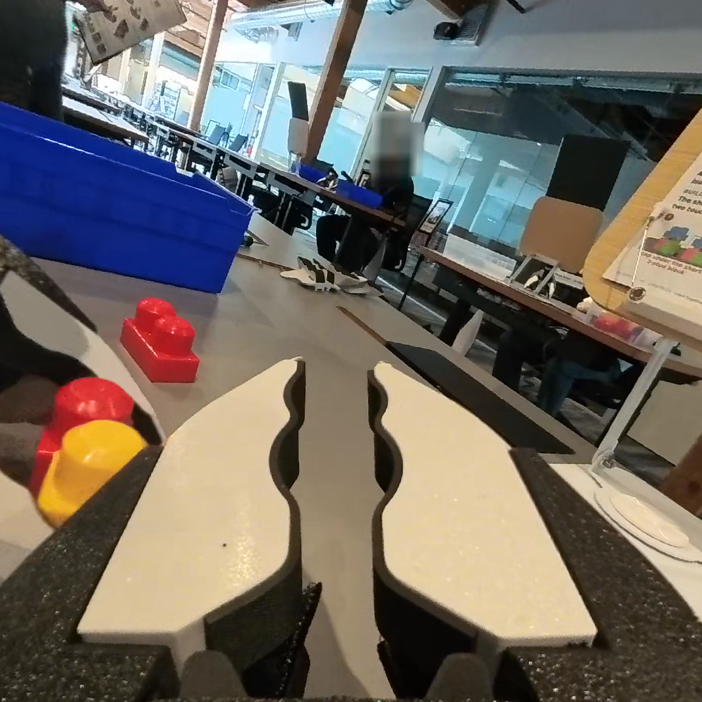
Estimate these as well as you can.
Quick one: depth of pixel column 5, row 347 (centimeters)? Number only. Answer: 17.3
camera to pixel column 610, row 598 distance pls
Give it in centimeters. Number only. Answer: 6.4
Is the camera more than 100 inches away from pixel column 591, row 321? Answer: Nope.
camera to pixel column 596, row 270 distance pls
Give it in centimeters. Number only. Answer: 46.3
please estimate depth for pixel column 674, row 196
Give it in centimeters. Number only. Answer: 44.4
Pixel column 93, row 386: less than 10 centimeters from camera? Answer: Nope.
